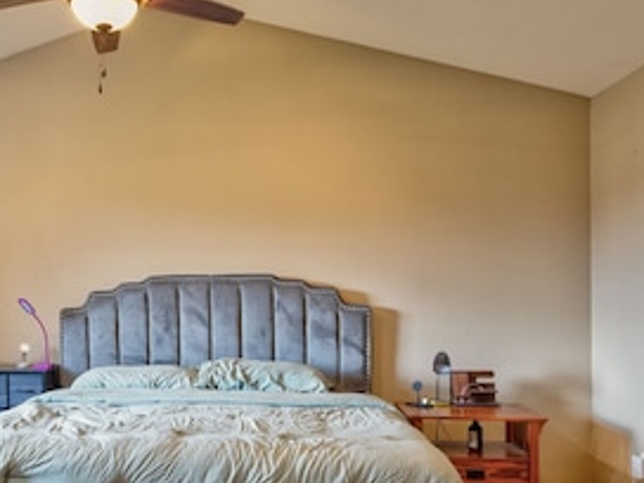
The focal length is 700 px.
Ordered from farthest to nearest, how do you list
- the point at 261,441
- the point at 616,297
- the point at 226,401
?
the point at 616,297, the point at 226,401, the point at 261,441

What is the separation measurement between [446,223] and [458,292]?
47 centimetres

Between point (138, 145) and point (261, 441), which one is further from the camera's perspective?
point (138, 145)

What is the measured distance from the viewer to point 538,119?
514 cm

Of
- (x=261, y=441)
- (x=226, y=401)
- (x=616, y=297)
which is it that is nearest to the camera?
(x=261, y=441)

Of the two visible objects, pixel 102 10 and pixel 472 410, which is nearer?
pixel 102 10

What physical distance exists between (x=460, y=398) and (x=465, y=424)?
0.33 metres

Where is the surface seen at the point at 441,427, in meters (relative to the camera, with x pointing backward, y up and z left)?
(-4.85, -1.25, -0.76)

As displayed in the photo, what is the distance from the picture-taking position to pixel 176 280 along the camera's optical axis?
4802 millimetres

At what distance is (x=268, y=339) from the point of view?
4742 millimetres

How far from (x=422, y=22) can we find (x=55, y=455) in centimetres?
322

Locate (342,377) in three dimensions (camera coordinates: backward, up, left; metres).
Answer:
(-4.72, -0.91, -0.11)

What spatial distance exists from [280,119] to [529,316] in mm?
2138

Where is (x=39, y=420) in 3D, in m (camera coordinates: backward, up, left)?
(-3.01, -0.83, 1.31)

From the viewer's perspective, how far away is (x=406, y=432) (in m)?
3.18

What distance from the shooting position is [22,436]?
2.58 metres

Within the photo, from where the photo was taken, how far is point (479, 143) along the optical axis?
16.7 feet

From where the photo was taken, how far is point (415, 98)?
5093mm

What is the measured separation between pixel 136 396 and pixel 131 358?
0.95 m

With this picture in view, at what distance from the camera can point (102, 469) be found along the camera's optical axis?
2.46 metres

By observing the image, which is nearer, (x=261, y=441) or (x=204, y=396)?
(x=261, y=441)

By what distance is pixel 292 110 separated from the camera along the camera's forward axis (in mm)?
5053

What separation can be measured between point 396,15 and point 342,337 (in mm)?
2015
